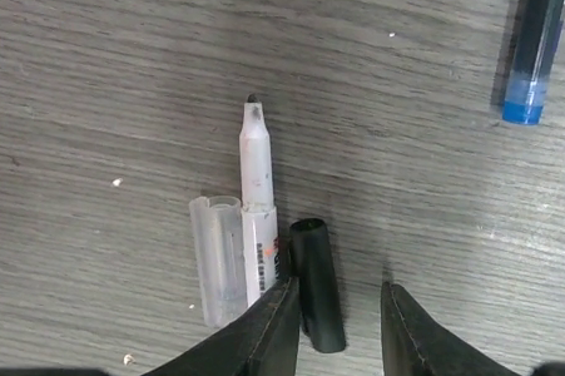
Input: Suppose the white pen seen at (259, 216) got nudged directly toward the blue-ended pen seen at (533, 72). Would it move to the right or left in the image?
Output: right
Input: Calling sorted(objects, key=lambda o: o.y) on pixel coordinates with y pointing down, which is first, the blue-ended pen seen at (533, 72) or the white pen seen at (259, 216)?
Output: the blue-ended pen
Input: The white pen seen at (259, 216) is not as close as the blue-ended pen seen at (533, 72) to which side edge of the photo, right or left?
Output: right
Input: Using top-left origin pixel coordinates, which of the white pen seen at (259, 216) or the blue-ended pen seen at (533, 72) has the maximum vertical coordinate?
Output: the white pen
